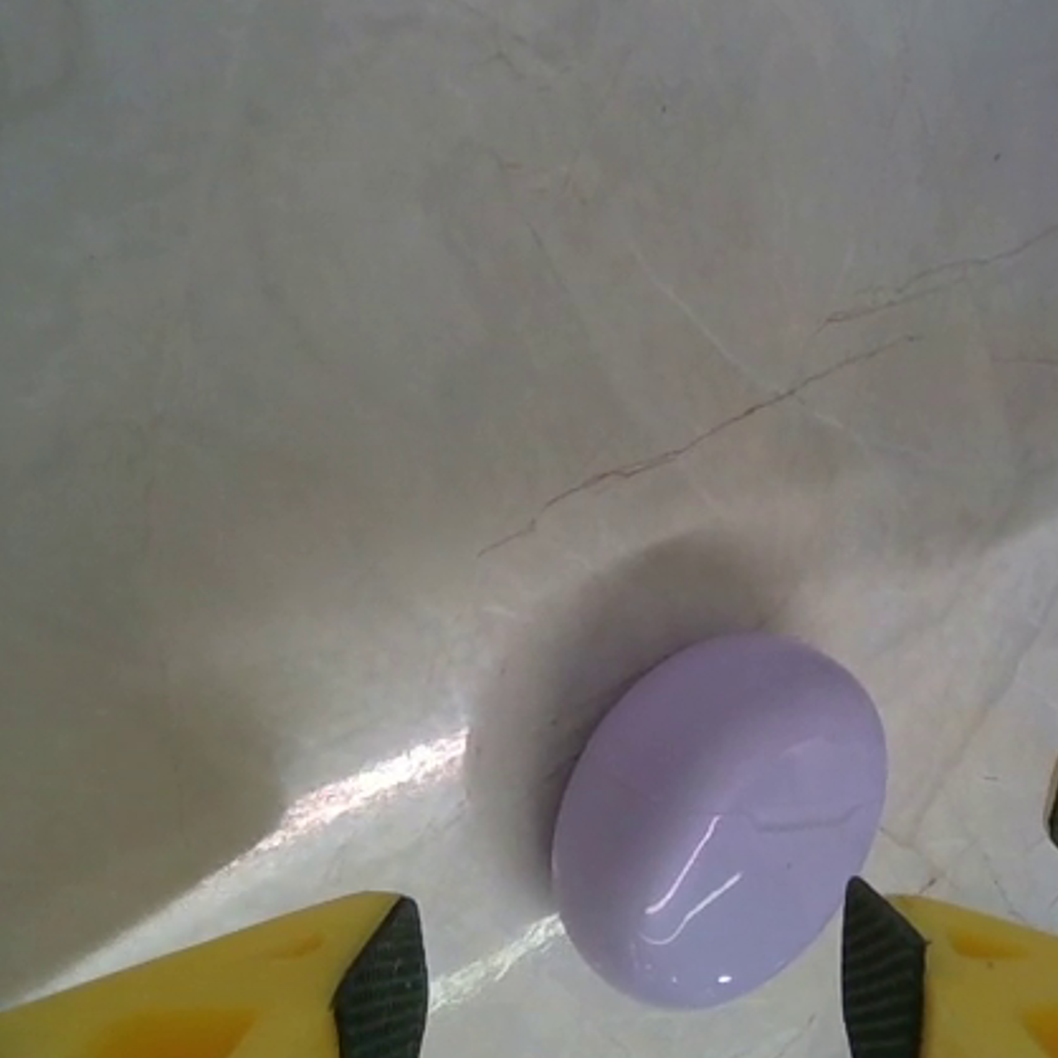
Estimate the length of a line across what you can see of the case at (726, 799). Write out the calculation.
Real size ≈ 4.6 cm
Edge pixels: (620, 990), (812, 648)
Size in the image = √((812 − 620)² + (990 − 648)²) = 392 px
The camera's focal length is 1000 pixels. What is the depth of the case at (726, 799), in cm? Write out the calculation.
Distance = focal length × real size ÷ size in the image = 1000 × 4.6 ÷ 392 = 11.7 cm
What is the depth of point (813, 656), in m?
0.124
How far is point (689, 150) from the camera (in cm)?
10.7
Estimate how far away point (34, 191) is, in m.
0.072
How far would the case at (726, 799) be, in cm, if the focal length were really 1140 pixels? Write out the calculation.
Distance = focal length × real size ÷ size in the image = 1140 × 4.6 ÷ 392 = 13.4 cm
